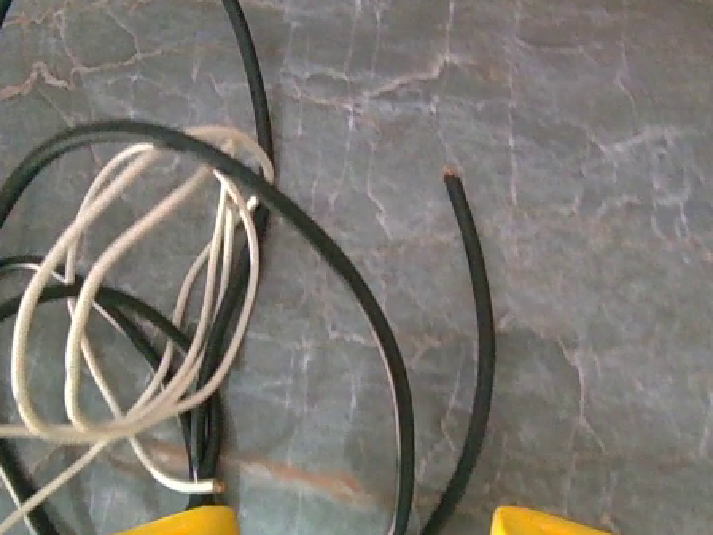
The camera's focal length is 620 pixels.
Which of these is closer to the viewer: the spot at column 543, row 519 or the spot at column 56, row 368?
The spot at column 543, row 519.
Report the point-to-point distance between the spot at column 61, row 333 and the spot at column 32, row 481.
0.037m.
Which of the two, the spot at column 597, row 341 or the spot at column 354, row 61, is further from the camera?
The spot at column 354, row 61.
